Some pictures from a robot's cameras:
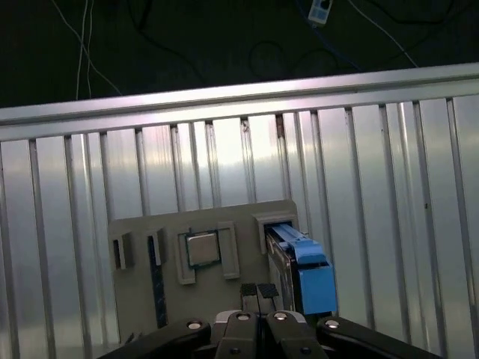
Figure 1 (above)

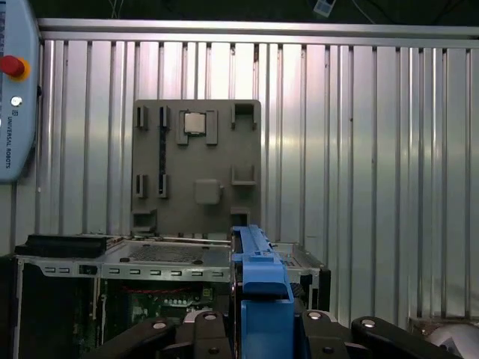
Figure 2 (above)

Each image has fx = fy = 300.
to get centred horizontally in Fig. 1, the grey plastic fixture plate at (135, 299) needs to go right.
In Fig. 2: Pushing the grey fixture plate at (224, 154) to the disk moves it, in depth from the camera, closer
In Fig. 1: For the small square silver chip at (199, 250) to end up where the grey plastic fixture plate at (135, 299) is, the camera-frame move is 7.2 centimeters left, 5.6 centimeters down and 0.8 centimeters forward.
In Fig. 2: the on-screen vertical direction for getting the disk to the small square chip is up
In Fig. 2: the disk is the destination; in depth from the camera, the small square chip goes closer
